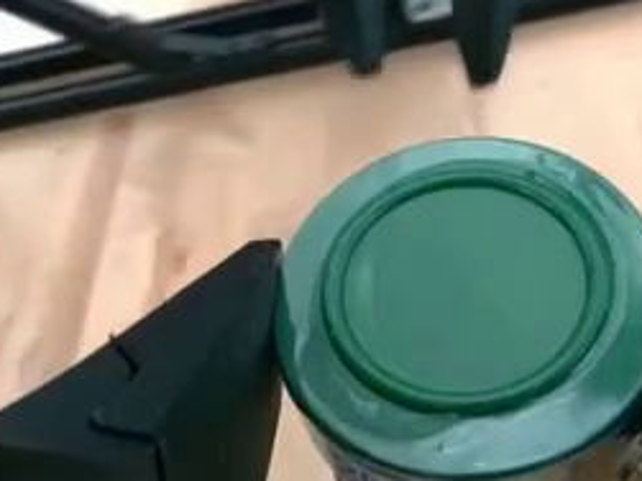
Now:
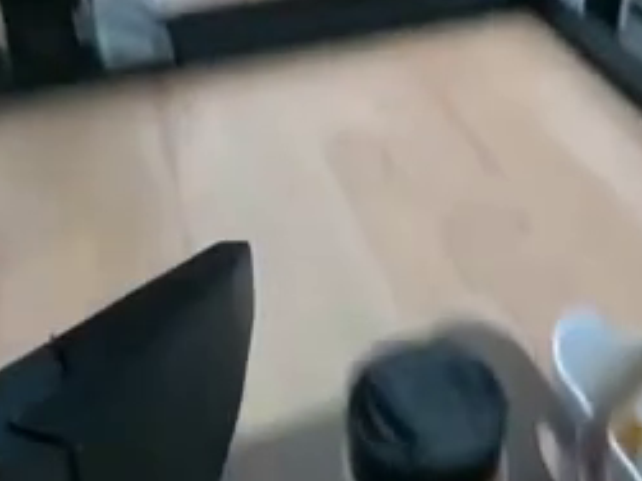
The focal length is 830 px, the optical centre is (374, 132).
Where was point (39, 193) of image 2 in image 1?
[355, 170]
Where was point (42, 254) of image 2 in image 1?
hidden
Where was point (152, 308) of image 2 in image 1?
on the gripper
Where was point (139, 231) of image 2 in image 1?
hidden
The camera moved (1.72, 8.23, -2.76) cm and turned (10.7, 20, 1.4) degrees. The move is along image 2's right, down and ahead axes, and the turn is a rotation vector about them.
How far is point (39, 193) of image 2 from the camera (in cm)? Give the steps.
Match in image 1: (355, 170)
Lens distortion: small
Corrected for the turn = (355, 170) rotated by (-10.7, -20, -1.4) degrees = (47, 343)
Parallax in y = 343 - 193 = 150 px
Pixels from centre = 343 - 132 = 211 px
Depth = (focal length · move down - pixels from centre · move ahead) / parallax = (830 · 8.23 - 211 · (-2.76)) / 150 = (6830.9 - (-582.36)) / 150 = 7413.26 / 150 = 49.4 cm
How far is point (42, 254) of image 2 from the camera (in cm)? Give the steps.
Match in image 1: hidden, so can't triangulate
Depth ≈ 44.8 cm
